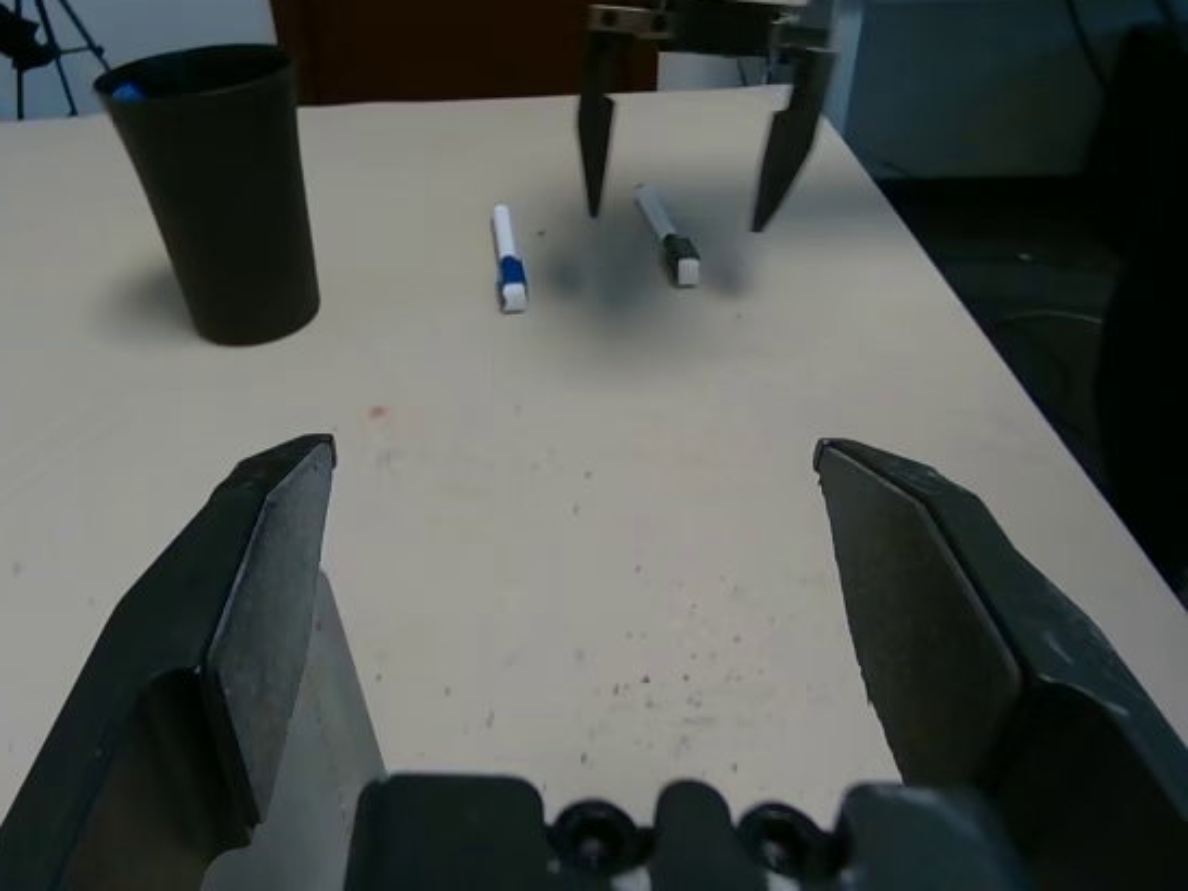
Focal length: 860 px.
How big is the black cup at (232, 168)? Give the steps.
Real size ~ 13.2 cm
Edges: (182, 49), (299, 327)
Size in the image = sqrt((299 - 182)**2 + (327 - 49)**2) = 302 px
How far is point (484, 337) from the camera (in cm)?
37.6
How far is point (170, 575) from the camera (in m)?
0.084
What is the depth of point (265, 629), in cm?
8.9
